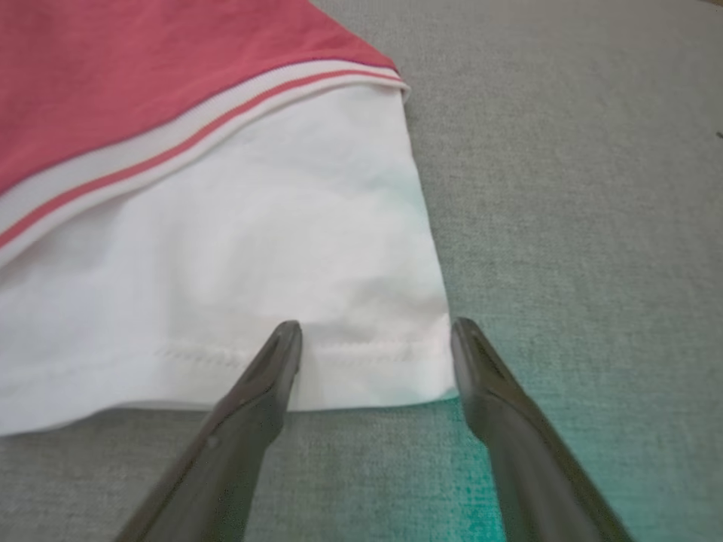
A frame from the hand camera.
[INFO] measured depth of the spot at (693, 71): 0.195 m
[INFO] the spot at (480, 404) or the spot at (180, 57) farther away: the spot at (180, 57)
[INFO] depth order the spot at (657, 450) vs the spot at (450, 113) - farther: the spot at (450, 113)
[INFO] the spot at (398, 394) / the spot at (340, 461) distance: 0.024 m
[INFO] the spot at (398, 394) depth: 0.101 m
[INFO] the spot at (340, 461) distance from lens: 0.095 m
